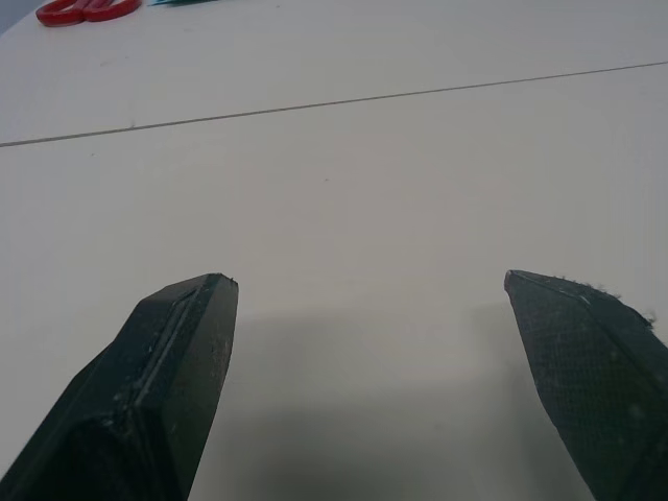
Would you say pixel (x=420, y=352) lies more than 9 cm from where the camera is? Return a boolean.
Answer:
True
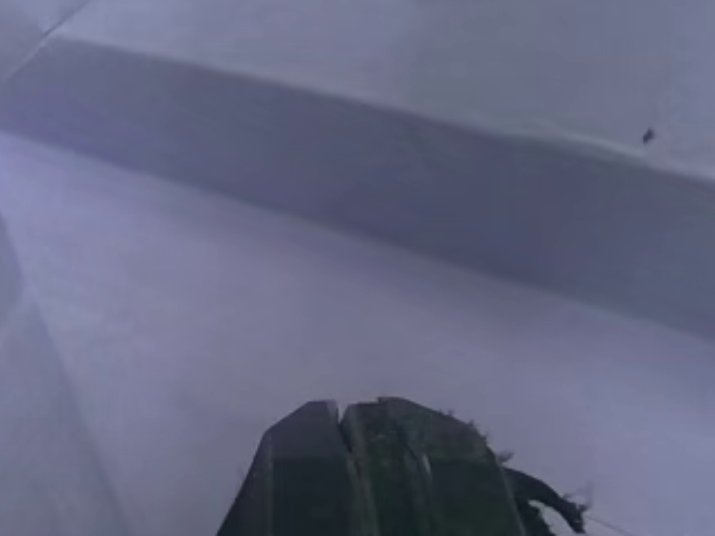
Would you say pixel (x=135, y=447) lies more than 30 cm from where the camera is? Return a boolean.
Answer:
False
